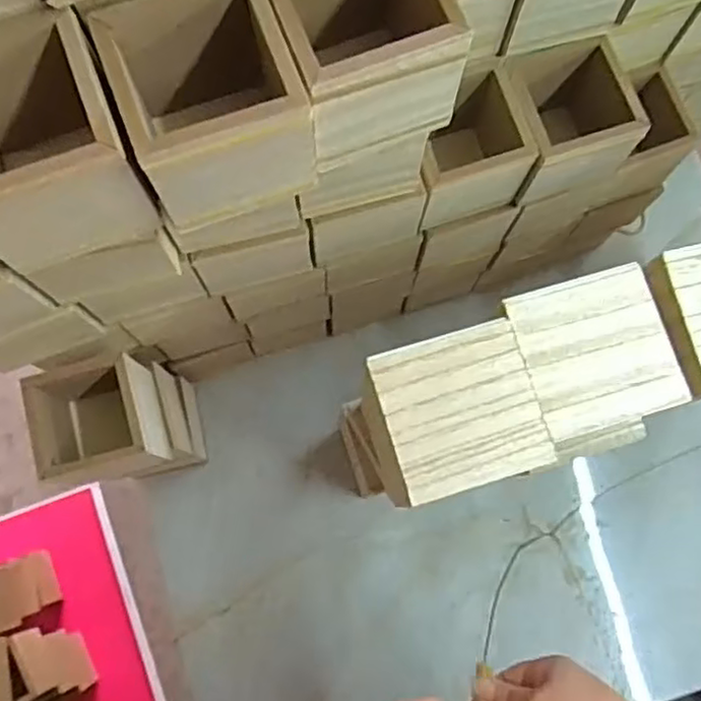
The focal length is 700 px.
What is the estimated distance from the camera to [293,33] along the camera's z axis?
1.152 feet

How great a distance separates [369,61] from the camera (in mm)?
353

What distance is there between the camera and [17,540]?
4.397 feet

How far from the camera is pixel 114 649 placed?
4.412ft

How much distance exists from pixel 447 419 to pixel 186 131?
0.691ft

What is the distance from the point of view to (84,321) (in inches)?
22.14

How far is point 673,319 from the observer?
430 millimetres

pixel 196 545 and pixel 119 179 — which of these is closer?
pixel 119 179

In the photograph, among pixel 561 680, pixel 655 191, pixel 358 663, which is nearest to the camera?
pixel 561 680

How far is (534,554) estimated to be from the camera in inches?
33.59

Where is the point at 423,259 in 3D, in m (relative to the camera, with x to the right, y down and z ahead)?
(0.072, -0.090, 0.693)

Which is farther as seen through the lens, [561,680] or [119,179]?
[561,680]

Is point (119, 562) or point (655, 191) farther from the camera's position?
point (119, 562)

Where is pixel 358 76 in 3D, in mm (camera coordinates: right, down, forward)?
(4, -139, 357)

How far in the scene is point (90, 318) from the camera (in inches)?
22.13

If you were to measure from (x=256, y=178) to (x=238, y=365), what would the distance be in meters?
0.499

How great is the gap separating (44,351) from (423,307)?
458 millimetres

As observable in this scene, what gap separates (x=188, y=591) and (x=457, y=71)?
708 mm

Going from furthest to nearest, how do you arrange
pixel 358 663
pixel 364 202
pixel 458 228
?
pixel 358 663 → pixel 458 228 → pixel 364 202

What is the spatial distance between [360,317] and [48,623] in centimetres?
80.5

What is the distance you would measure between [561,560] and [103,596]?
35.88 inches

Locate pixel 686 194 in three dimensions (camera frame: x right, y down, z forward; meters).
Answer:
(0.481, -0.223, 1.007)

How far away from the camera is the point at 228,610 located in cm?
82.5
